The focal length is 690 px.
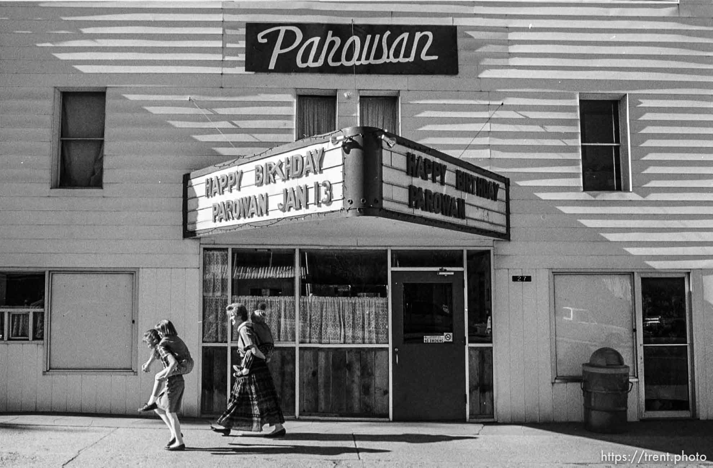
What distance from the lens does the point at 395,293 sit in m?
10.4

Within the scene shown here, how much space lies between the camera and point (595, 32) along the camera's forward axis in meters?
10.9

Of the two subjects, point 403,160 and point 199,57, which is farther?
point 199,57

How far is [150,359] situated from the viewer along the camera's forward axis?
8531 mm

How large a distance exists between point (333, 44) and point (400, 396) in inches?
216

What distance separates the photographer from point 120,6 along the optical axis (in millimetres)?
10617

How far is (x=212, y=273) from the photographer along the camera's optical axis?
1043 centimetres

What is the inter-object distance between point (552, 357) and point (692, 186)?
3459mm

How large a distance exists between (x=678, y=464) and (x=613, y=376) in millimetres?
1548

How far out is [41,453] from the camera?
809cm

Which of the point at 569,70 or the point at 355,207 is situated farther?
the point at 569,70

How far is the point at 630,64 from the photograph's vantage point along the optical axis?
10891 mm

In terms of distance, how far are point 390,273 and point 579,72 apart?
434cm

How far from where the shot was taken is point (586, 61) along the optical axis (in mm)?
10867

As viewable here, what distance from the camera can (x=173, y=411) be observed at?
8.16 metres

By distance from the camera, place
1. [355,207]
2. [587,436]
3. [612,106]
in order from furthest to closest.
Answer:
[612,106] > [587,436] > [355,207]

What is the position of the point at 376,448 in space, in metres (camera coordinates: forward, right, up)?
(8.62, 0.25, -2.68)

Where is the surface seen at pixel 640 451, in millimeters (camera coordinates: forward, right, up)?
(8688, 3579, -2745)

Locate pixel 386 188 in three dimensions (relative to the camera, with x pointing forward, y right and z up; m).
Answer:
(7.79, 0.34, 0.52)

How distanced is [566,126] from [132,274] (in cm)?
707

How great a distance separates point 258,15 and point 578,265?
626cm

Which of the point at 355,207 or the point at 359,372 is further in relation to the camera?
the point at 359,372

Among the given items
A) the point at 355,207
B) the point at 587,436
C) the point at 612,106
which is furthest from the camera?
the point at 612,106
